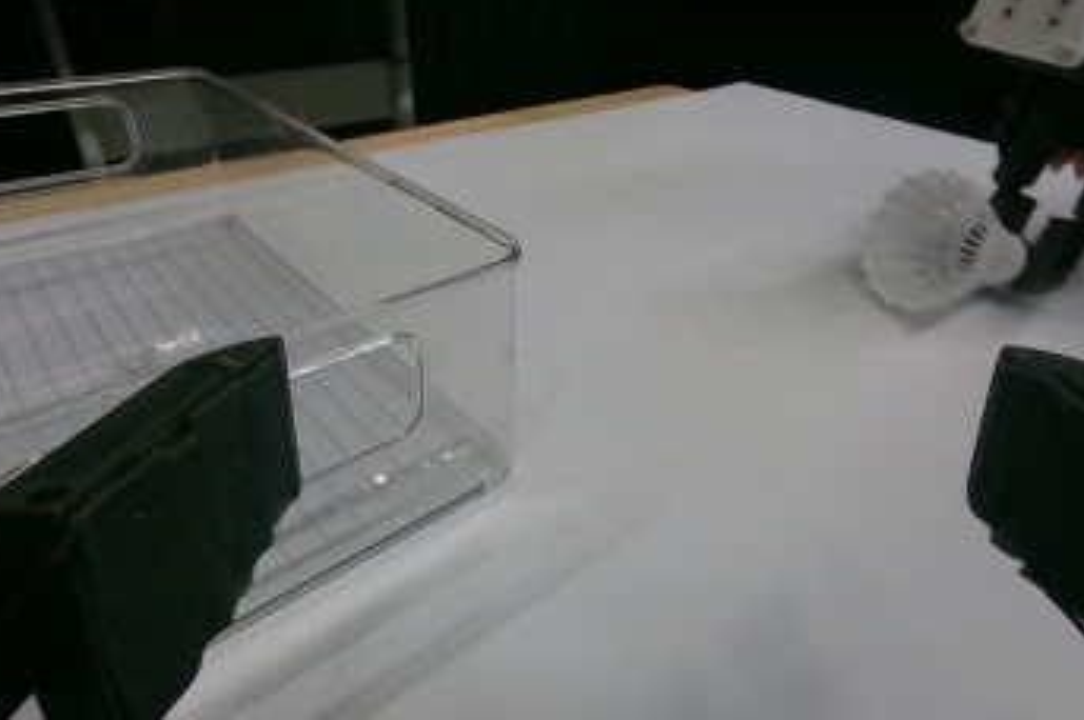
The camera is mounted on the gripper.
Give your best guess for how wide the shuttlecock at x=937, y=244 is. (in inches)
About 2.6 inches.
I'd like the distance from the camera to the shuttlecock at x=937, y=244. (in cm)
Roughly 33.0 centimetres.
